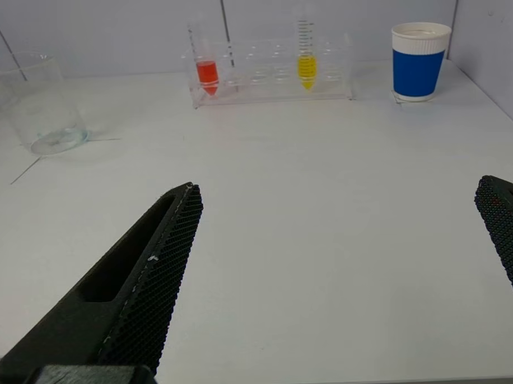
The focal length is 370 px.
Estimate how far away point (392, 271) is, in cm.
28.1
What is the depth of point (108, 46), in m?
0.652
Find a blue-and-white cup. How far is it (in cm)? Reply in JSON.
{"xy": [421, 38], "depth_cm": 45.7}
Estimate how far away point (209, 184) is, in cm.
38.4
